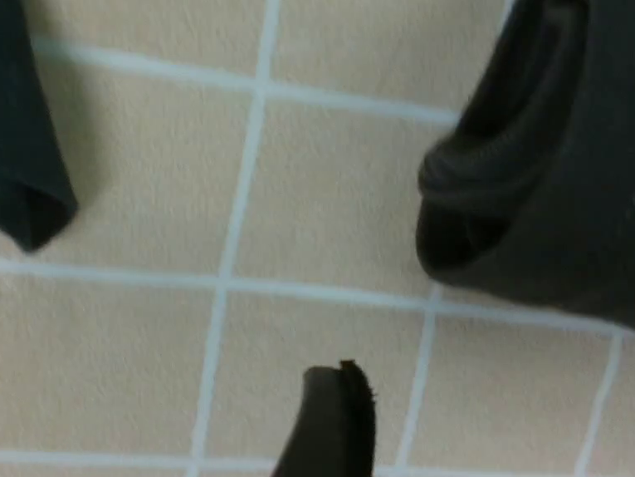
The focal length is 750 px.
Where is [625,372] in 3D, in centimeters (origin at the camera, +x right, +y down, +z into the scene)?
(7.4, 3.2, 18.8)

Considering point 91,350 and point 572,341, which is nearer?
point 91,350

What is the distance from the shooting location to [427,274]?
0.165 meters

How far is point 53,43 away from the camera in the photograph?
5.12 inches

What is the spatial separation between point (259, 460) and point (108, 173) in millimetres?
73

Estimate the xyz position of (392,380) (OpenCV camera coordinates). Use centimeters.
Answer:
(1.1, 2.0, 10.9)

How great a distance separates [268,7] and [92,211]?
0.051m

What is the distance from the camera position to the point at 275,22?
14.0 cm

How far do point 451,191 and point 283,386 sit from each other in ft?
0.180

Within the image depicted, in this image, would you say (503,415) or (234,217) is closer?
(234,217)

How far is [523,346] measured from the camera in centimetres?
17.8

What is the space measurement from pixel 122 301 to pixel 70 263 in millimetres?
13

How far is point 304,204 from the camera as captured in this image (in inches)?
6.01

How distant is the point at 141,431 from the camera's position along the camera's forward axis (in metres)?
0.158

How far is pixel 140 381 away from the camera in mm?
154

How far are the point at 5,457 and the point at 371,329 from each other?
0.082m

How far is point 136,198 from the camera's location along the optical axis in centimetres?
14.3

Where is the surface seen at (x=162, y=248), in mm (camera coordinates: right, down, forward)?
(-31, 2, 147)

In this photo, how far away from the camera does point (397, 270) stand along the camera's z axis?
0.163 metres

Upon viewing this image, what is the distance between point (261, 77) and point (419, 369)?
0.246 feet
